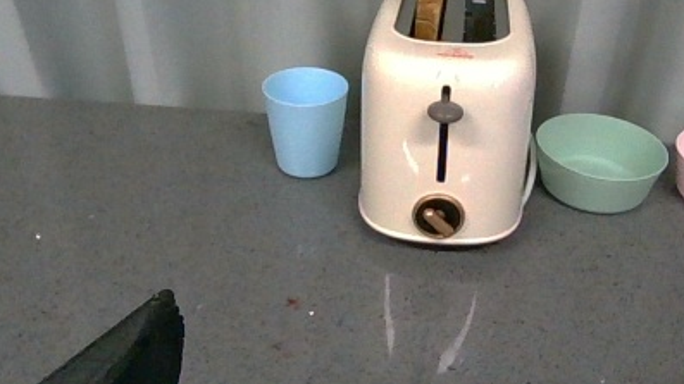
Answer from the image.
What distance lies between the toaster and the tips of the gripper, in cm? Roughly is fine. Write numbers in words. thirty-six centimetres
